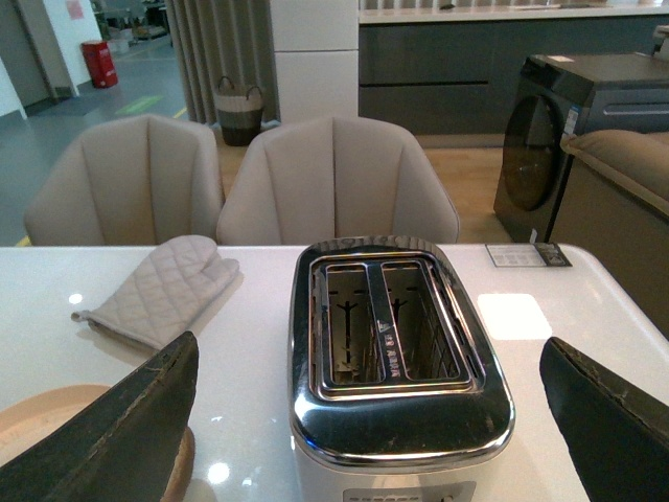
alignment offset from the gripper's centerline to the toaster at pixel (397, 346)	right by 3.9 cm; down by 14.5 cm
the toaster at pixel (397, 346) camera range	31.1 cm
